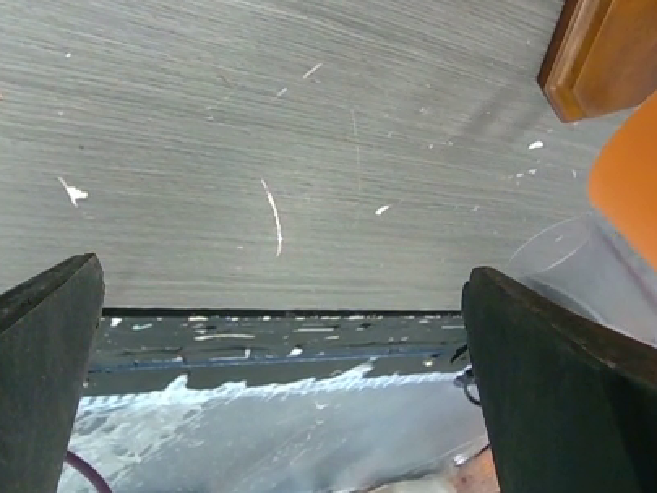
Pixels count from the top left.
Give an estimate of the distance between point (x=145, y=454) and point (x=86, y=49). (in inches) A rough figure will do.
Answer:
18
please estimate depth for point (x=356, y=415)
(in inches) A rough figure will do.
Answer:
29
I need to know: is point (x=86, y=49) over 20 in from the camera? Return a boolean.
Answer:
False
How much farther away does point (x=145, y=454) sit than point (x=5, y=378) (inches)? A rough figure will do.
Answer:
20
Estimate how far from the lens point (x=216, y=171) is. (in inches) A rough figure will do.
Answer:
13
